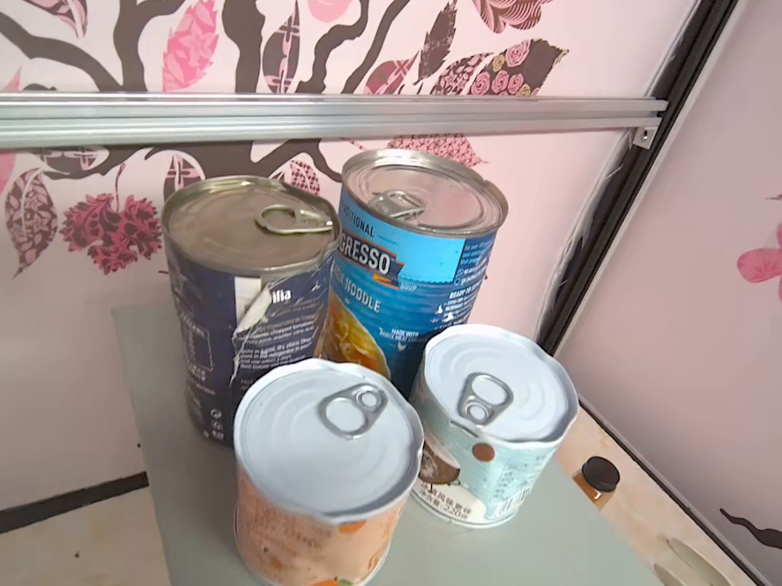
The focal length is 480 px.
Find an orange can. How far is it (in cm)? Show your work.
Pixel: (327, 477)
Endpoints: (237, 479), (416, 479)
Apparent span = 416 - 237 = 179 px
Actual span ≈ 6.5 cm
Distance from the camera = focal length × actual span / apparent span = 480 × 6.5 / 179 = 17.4 cm
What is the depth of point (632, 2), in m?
0.57
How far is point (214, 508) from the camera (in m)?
0.22
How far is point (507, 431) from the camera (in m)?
0.21
